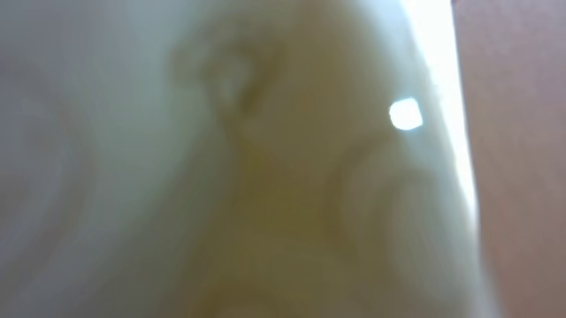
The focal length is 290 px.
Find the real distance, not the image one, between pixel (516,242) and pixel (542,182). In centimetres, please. ~8.0cm
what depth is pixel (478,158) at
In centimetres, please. ~30.0cm
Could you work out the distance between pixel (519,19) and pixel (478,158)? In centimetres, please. ~13.3cm
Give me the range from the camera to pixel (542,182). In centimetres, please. ~31.8cm
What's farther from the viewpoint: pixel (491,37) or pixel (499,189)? pixel (499,189)
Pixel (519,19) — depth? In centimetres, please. ~25.6cm
